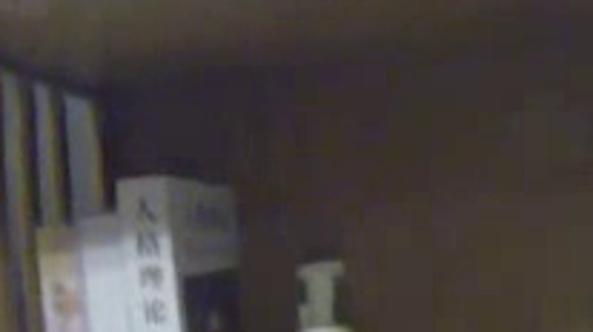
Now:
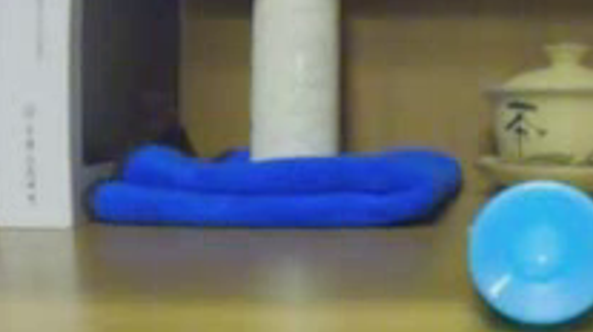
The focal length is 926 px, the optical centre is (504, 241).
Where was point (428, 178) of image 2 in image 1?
out of view
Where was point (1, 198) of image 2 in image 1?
out of view
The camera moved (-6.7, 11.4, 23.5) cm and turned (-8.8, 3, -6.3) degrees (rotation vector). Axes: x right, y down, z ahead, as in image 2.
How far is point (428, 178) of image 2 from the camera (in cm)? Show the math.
Same point in image 1: out of view, so can't triangulate
Depth by eye ~ 37.8 cm
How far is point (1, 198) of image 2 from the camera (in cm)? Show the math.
Same point in image 1: out of view, so can't triangulate
Depth by eye ~ 33.5 cm
